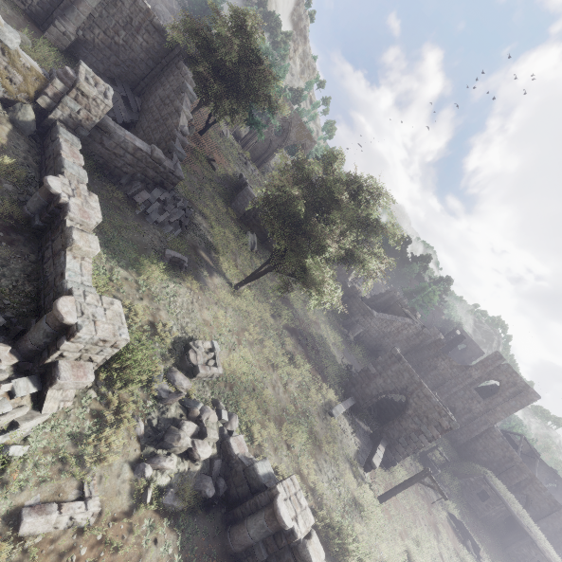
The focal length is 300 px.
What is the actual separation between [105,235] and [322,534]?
45.7 feet

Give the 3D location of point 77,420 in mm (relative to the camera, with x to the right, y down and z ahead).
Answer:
(-4760, 3244, 7008)

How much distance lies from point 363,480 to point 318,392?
15.2ft

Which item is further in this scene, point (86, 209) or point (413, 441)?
point (413, 441)

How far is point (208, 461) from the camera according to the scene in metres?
8.99

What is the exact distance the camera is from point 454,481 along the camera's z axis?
93.8ft

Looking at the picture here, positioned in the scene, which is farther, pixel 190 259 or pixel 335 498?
pixel 190 259

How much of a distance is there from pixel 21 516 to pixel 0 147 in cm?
1043

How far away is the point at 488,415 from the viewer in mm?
35609

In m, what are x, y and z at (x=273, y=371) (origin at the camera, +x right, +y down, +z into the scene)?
(-0.42, 4.84, 16.26)

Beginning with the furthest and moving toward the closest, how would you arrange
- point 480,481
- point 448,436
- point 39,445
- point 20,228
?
point 448,436, point 480,481, point 20,228, point 39,445

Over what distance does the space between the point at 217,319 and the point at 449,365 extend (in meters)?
35.0

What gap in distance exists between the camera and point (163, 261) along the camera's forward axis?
1344 centimetres

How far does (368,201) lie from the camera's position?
14975mm

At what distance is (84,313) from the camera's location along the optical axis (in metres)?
6.72

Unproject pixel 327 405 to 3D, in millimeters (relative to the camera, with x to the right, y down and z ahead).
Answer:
(2674, 7193, 17789)

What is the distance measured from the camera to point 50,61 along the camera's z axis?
14.3 metres

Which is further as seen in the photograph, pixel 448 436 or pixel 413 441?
pixel 448 436

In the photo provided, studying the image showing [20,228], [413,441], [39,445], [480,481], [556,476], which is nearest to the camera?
[39,445]

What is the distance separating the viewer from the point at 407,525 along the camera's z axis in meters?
18.6

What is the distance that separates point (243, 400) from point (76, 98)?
13.5m

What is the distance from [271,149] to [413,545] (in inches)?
1891

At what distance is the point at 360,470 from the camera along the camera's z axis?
16544 mm
